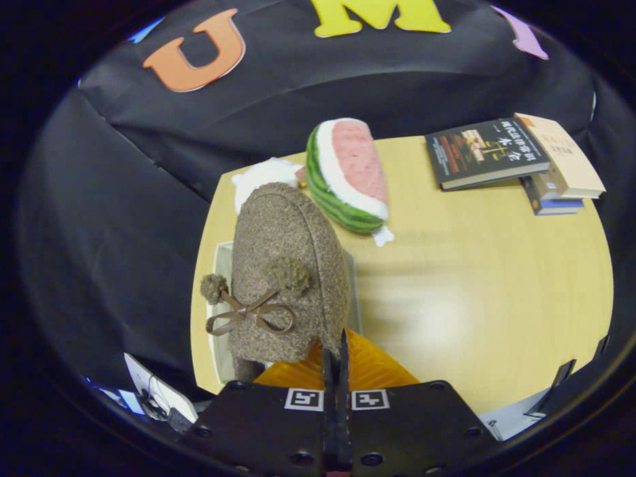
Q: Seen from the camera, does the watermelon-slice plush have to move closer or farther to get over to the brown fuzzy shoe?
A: closer
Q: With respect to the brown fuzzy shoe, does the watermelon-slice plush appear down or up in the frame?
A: up
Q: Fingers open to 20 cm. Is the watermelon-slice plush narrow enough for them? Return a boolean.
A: true
